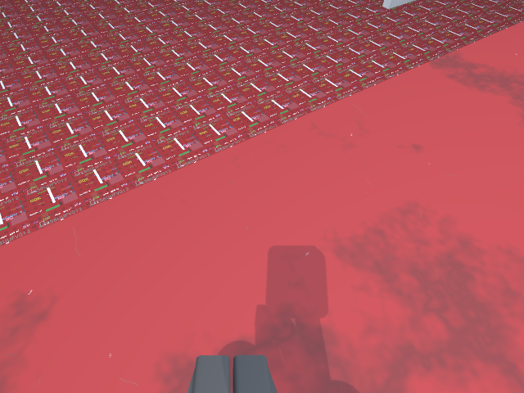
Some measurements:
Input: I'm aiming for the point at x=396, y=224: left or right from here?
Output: Right.
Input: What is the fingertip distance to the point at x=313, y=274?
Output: 0.186 metres.
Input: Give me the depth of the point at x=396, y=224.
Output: 0.294 metres.
